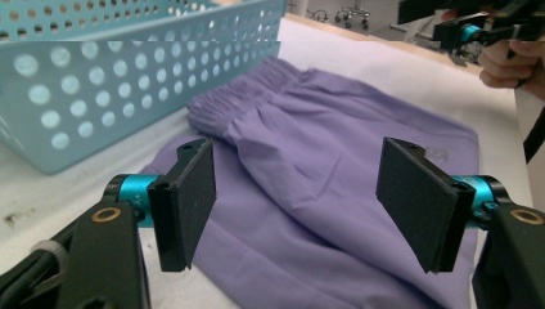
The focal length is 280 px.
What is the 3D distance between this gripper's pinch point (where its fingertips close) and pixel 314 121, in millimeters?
112

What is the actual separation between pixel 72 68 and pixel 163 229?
0.421 ft

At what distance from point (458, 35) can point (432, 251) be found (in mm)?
231

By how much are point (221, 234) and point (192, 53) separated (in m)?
0.15

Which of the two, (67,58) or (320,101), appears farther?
(320,101)

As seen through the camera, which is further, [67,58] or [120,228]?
[67,58]

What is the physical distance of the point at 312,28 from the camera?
0.47 m

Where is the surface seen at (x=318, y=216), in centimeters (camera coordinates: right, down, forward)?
(2.4, 3.2, 14.3)

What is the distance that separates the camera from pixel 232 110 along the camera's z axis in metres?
0.20

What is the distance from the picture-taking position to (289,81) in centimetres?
26.3

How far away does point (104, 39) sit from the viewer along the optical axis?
0.504ft

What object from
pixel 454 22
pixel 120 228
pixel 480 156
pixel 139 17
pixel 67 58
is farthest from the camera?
pixel 139 17

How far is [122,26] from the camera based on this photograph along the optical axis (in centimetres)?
35.7

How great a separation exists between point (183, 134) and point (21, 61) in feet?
0.32

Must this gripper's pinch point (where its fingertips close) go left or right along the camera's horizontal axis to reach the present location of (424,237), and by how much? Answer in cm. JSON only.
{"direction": "right", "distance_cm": 3.2}

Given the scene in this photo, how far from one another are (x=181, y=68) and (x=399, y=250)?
0.19 m

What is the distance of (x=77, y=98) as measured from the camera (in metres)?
0.16

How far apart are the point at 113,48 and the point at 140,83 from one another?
3.1 cm

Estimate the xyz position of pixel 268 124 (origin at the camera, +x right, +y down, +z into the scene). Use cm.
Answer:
(-0.2, -2.1, 19.8)

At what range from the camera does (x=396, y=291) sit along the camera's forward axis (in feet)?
0.41

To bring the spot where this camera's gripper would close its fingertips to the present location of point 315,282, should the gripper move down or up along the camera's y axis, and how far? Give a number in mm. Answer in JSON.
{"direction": "down", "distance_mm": 51}

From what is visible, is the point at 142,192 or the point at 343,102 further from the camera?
the point at 343,102

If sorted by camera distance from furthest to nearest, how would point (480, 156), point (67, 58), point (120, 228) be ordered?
1. point (480, 156)
2. point (67, 58)
3. point (120, 228)

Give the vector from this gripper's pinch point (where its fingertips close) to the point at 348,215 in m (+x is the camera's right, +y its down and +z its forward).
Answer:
(0.030, 0.026, 0.035)

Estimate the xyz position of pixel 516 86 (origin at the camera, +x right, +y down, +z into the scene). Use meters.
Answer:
(0.251, -0.068, 0.283)

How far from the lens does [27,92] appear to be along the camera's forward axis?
13.5cm

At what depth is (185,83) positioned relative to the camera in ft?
0.75
